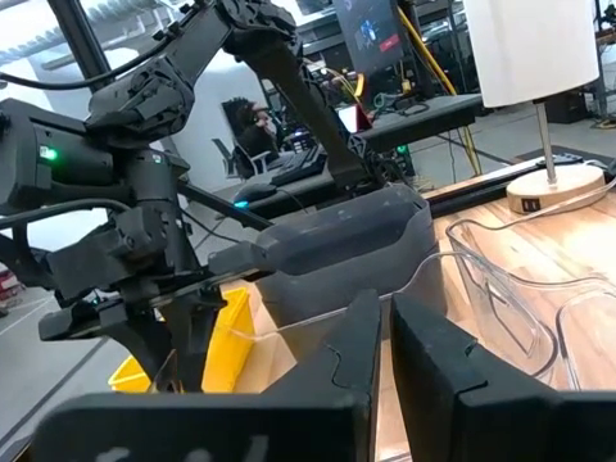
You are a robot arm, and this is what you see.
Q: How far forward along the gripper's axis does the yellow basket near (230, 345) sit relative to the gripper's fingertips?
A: 11.3in.
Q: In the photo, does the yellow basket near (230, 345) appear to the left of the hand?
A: Yep.
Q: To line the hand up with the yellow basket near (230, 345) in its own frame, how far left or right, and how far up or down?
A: 5.6in to the left and 8.7in down.
